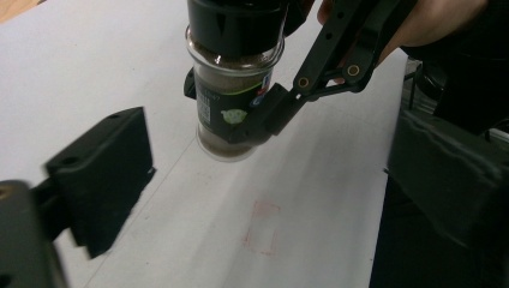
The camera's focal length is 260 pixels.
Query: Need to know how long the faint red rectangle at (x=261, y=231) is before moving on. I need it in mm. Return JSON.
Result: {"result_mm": 46}
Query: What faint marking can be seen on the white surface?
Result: There is a faint red outline of a rectangle on it.
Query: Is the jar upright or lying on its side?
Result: The jar is upright.
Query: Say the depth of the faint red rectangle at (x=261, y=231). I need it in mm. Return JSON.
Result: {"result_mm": 228}
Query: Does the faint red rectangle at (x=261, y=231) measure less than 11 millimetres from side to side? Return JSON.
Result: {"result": false}
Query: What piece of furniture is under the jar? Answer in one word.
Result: Table
